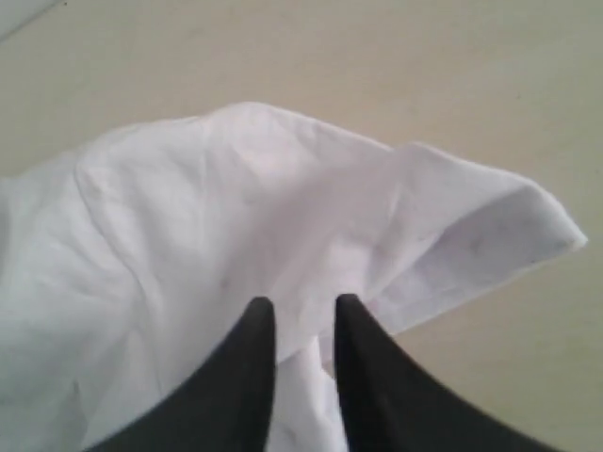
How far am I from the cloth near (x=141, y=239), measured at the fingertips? The fingertips are 102 millimetres from the cloth.
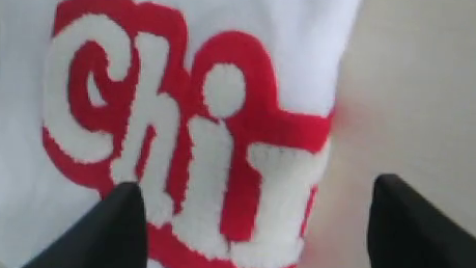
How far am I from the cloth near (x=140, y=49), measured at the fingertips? The fingertips are 128 millimetres from the cloth near (x=140, y=49).
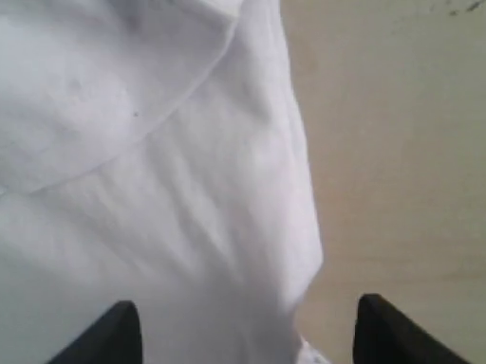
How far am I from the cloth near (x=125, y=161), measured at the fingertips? The fingertips are 65 millimetres from the cloth.
